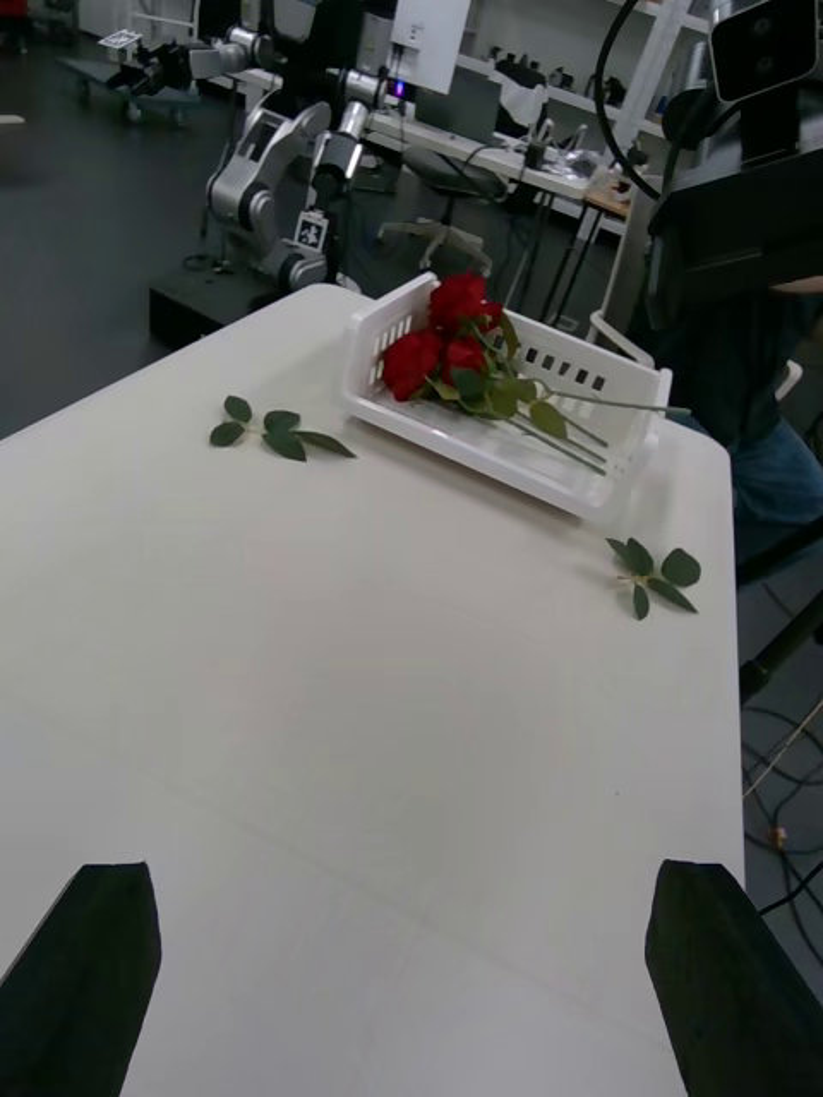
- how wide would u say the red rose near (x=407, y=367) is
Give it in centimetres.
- 5.6 cm.
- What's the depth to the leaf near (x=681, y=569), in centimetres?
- 74.5 cm.
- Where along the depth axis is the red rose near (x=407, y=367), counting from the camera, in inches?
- 32.7 in.
